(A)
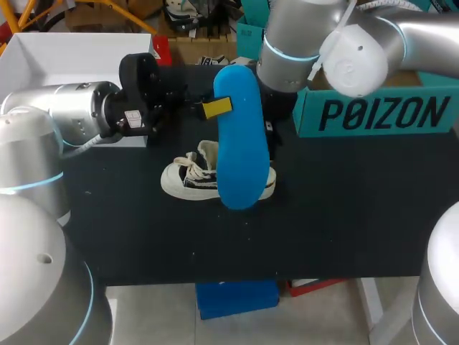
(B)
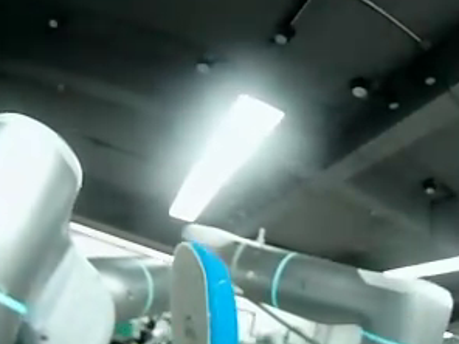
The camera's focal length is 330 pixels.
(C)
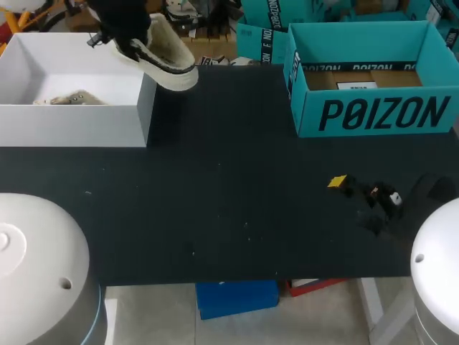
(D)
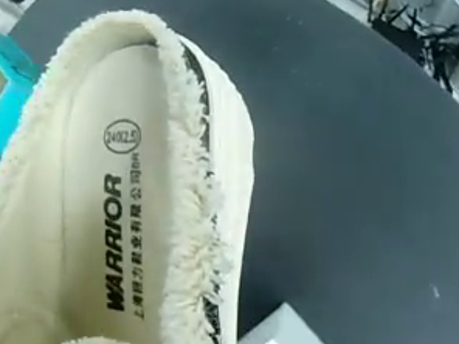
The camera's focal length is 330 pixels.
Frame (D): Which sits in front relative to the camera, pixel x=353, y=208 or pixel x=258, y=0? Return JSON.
{"result": "pixel x=353, y=208"}
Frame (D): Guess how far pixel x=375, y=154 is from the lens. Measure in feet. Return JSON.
{"result_ft": 1.2}
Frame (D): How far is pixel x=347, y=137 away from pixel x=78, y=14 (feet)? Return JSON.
{"result_ft": 1.7}
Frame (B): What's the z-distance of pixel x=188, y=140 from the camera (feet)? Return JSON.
{"result_ft": 9.3}
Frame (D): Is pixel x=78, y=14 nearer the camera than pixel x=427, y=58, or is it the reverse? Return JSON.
{"result": "pixel x=78, y=14"}
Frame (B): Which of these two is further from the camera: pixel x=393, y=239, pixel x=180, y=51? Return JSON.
{"result": "pixel x=393, y=239"}
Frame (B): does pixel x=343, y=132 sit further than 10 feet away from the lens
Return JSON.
{"result": false}
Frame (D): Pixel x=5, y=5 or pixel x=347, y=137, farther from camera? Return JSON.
{"result": "pixel x=5, y=5"}
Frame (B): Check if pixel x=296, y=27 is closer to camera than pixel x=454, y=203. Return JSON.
{"result": true}
